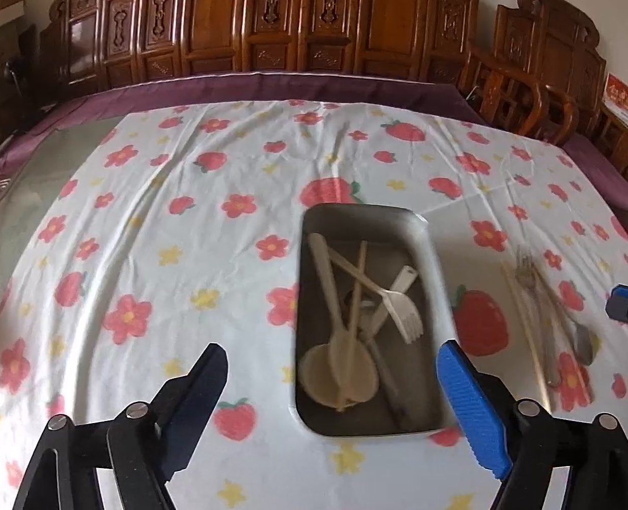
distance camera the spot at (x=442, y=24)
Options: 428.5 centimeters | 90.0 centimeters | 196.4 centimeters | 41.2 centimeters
90.0 centimeters
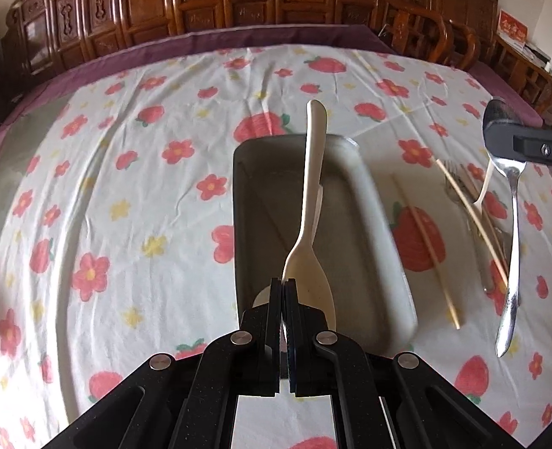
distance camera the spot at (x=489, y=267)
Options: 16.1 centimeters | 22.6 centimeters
22.6 centimeters
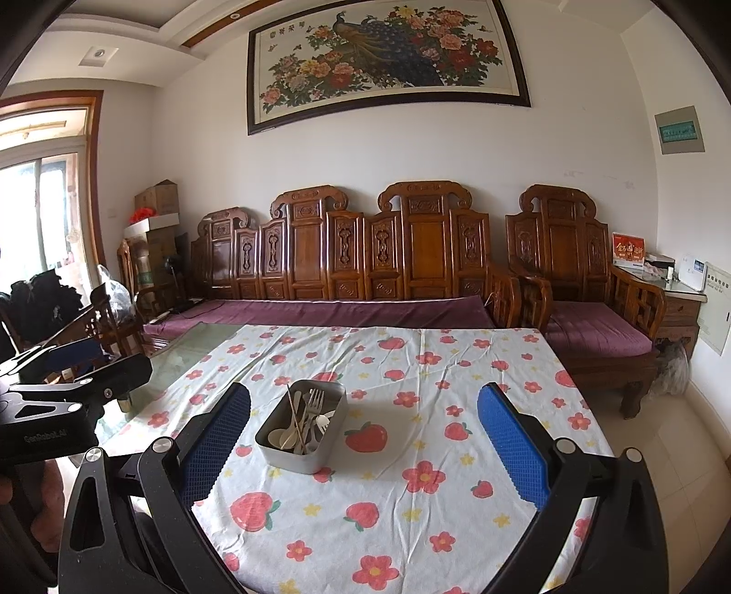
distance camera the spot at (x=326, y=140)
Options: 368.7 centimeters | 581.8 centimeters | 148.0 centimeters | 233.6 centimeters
148.0 centimeters
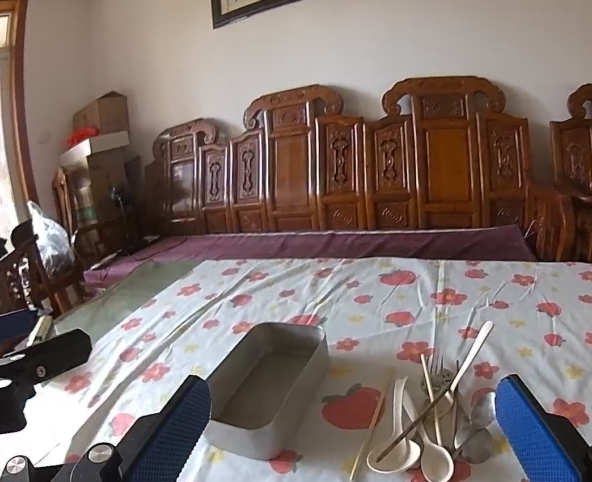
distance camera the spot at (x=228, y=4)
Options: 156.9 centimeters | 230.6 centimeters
156.9 centimeters
